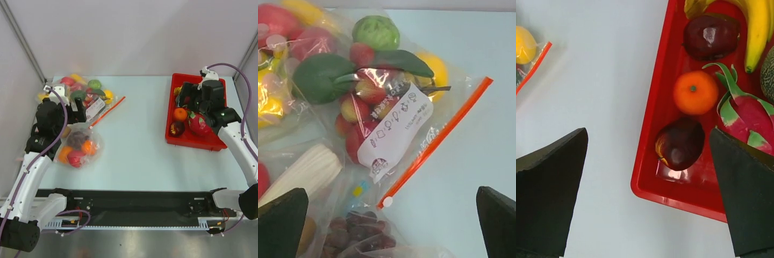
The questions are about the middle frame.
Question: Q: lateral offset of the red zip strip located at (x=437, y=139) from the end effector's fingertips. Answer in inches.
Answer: Right: 2.5in

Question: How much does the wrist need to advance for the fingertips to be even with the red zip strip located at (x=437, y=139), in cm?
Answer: 21.0cm

